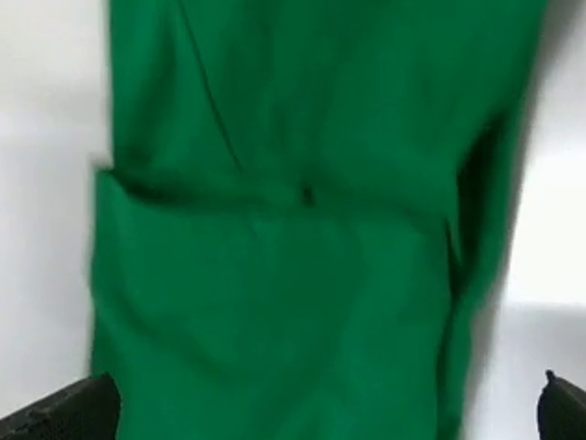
- sensor-to-green t-shirt near (301, 323) distance (meters): 0.27
- sensor-to-spot at pixel (171, 247) distance (meters): 0.30
- sensor-to-spot at pixel (470, 58) distance (meters): 0.23
